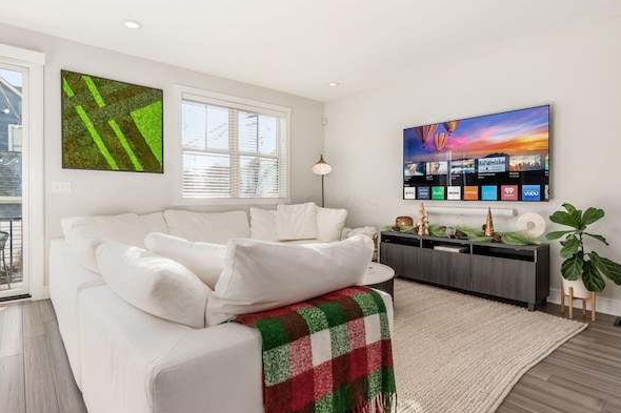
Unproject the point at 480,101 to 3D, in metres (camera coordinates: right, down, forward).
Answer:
(1.85, -1.14, 3.72)

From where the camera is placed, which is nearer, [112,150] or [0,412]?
[0,412]

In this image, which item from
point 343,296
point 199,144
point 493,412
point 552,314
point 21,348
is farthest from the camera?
point 199,144

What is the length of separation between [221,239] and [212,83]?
1989mm

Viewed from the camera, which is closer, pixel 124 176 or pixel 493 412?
pixel 493 412

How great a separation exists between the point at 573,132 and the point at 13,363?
4556mm

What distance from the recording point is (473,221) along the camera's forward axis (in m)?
3.82

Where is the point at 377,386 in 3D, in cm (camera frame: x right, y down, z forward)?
(26, 70, 135)

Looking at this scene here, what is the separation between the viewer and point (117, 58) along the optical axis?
12.1 ft

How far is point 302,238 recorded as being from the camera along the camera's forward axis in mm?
4497

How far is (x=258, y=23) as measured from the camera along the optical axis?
9.92 ft

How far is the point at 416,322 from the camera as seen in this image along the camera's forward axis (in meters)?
2.71

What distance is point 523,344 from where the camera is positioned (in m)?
2.32

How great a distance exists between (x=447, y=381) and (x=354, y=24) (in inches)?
111

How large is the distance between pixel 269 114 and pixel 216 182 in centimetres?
128

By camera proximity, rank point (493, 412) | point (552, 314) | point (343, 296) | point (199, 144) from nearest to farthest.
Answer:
1. point (343, 296)
2. point (493, 412)
3. point (552, 314)
4. point (199, 144)

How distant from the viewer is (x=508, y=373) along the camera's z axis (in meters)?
1.93

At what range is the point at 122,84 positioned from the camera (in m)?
3.70

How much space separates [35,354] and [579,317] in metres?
4.00

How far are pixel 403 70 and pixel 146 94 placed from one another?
2.99 metres

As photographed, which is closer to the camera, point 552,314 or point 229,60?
point 552,314

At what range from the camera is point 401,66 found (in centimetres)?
400

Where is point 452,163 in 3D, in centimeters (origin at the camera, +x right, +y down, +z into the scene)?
(161, -49, 391)
